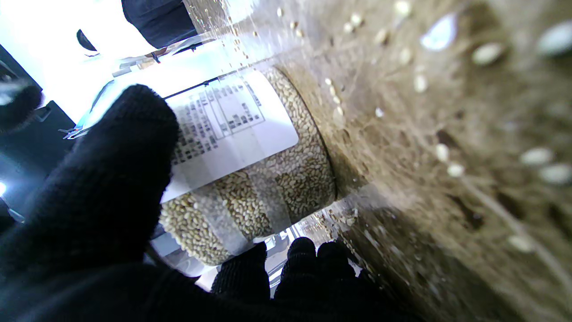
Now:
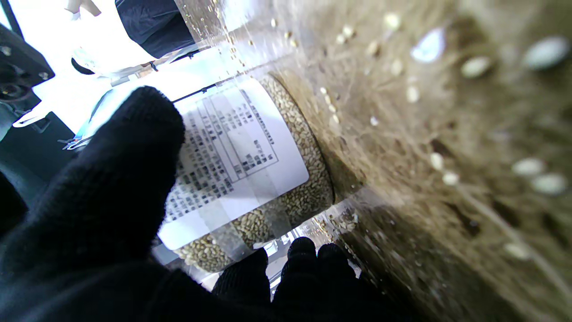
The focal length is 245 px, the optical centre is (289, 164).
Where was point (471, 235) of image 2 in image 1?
[473, 227]
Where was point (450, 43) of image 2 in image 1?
[461, 29]
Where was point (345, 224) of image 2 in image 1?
[345, 219]
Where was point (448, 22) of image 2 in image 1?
[461, 8]
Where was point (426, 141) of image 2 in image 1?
[432, 132]
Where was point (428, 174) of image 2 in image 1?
[433, 166]
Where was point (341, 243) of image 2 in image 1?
[340, 238]
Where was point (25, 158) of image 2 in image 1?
[26, 146]
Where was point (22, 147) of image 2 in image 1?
[23, 136]
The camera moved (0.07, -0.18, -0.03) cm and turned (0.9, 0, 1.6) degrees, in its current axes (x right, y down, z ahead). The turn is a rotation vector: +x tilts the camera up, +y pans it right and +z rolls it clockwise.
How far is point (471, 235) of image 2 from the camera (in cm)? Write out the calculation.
In image 1: (473, 227)
Lens distortion: small
Corrected for the turn = (473, 227) rotated by (-0.9, 0, -1.6) degrees = (475, 226)
Parallax in y = 226 − 235 = -9 px, too small to triangulate
Estimated depth ≈ 4.8 cm
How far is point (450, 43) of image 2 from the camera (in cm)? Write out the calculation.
In image 1: (461, 29)
Lens distortion: small
Corrected for the turn = (461, 29) rotated by (-0.9, 0, -1.6) degrees = (456, 29)
Parallax in y = 29 − 43 = -14 px
Pixels from centre = 29 − 164 = -135 px
Depth = (focal length × move down − pixels from centre × move ahead) / parallax = (245 × (-0.18) − (-135) × (-0.03)) / (-14) = (-44.1 − 4.05) / (-14) = -48.15 / (-14) = 3.4 cm
